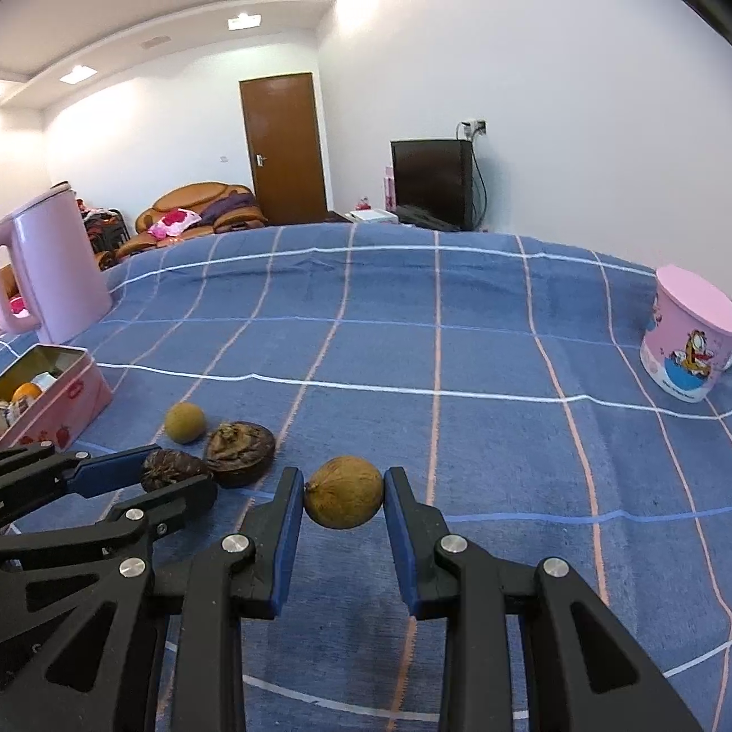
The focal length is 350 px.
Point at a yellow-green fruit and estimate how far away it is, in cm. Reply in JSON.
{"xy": [343, 494], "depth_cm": 11.1}
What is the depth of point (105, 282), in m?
0.46
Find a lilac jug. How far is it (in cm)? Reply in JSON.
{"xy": [62, 285], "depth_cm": 34.5}
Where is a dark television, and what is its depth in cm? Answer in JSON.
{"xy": [434, 171], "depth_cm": 141.3}
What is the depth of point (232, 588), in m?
0.06
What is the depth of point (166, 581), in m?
0.06
